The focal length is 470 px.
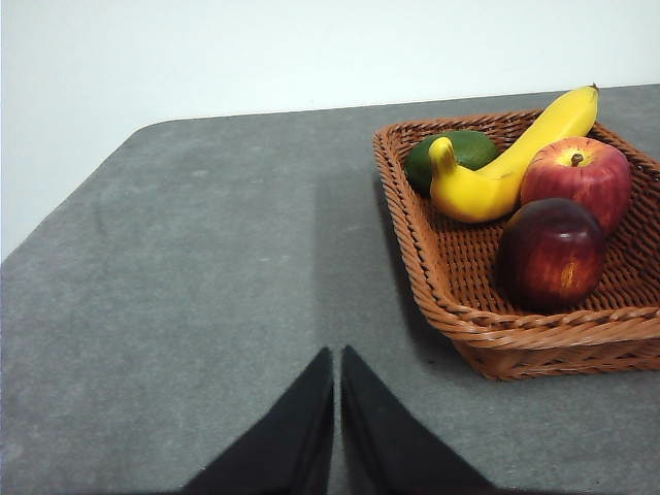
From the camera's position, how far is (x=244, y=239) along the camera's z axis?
39.8 centimetres

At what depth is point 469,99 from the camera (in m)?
0.703

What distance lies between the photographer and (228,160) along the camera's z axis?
55.9 centimetres

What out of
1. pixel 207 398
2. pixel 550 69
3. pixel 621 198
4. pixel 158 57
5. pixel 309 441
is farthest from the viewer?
pixel 550 69

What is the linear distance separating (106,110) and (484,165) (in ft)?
1.845

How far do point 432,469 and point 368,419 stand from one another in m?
0.017

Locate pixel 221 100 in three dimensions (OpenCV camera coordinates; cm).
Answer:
(-17.1, -21.6, 68.8)

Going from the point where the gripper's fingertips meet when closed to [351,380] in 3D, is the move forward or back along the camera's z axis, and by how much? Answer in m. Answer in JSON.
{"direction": "back", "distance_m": 0.022}

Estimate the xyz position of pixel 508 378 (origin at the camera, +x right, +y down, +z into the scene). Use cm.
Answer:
(9.1, 7.0, 25.0)

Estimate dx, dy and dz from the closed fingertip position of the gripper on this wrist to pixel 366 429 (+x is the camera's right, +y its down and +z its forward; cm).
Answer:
(0.4, 0.2, -4.1)

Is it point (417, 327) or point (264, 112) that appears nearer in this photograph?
point (417, 327)

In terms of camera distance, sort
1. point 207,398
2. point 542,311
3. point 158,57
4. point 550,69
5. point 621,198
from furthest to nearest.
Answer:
point 550,69
point 158,57
point 621,198
point 542,311
point 207,398

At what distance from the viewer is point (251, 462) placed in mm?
73

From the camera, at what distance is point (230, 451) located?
7.7 cm

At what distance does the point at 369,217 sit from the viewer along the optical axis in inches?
16.46

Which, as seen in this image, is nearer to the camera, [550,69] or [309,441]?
[309,441]

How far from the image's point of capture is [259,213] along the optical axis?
436 millimetres

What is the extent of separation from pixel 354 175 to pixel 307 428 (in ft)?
1.404

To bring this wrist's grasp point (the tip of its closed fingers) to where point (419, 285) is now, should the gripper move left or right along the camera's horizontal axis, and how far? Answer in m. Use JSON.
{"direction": "right", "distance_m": 0.040}

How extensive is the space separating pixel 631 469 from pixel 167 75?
68.2 cm

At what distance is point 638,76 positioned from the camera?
71.4 cm

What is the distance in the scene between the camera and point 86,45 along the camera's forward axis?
25.21 inches

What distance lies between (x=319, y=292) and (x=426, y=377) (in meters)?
0.103

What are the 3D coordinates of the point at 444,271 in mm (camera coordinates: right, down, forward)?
(75, 17, 328)

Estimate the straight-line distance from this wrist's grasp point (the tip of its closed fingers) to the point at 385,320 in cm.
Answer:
18.4

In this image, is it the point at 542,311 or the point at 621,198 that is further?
the point at 621,198

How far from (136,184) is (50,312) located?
0.215m
